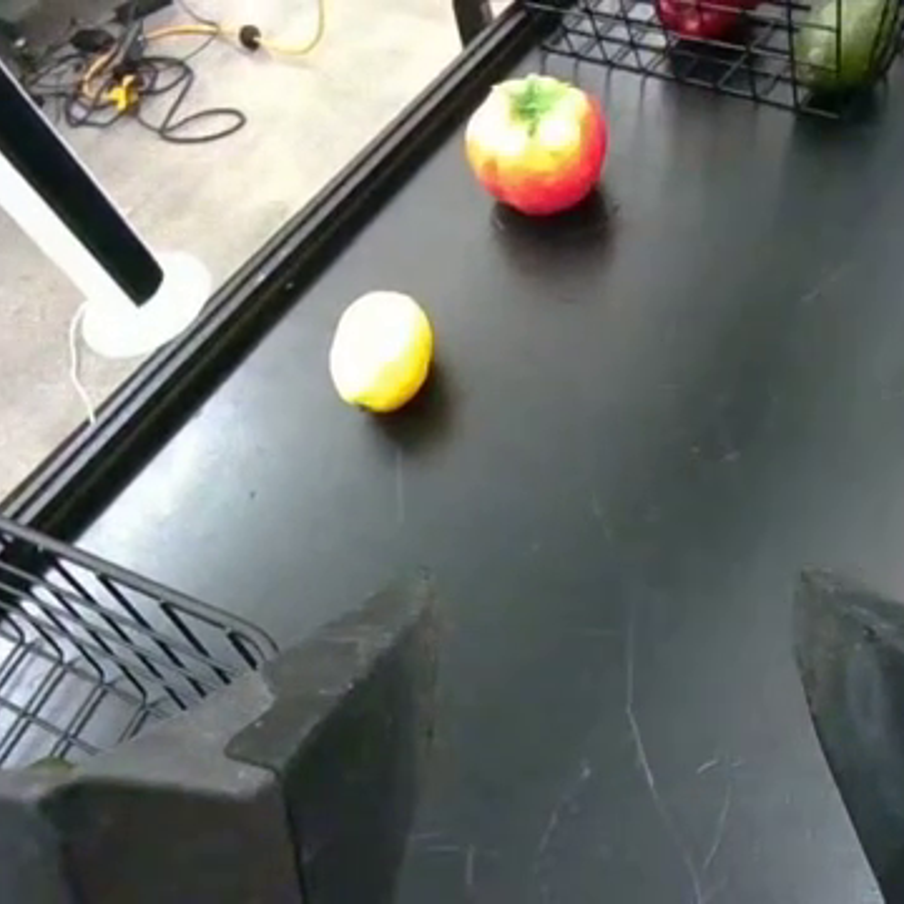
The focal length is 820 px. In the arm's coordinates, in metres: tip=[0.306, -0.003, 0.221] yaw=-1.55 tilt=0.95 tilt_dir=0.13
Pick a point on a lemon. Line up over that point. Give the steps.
Lemon: at (380, 352)
Spot straight below the gripper: (672, 855)
Error right in the image ≈ -0.123 m
Error up in the image ≈ 0.227 m
Image right, in the arm's axes = (cos(yaw), sin(yaw)) = (cos(-1.55), sin(-1.55)) = (0.021, -1.000)
Image up, in the arm's axes = (-sin(yaw), cos(yaw)) = (1.000, 0.021)
Move = error right · image right + error up · image up = -0.123 · (0.021, -1.000) + 0.227 · (1.000, 0.021) = (0.224, 0.128) m
Goal = tip + move = (0.306, -0.003) + (0.224, 0.128) = (0.530, 0.125) m
Length of the move = √(0.224² + 0.128²) = 0.258 m
Lined up before the move (within 0.02 m)? 0.258 ≥ 0.02, so no
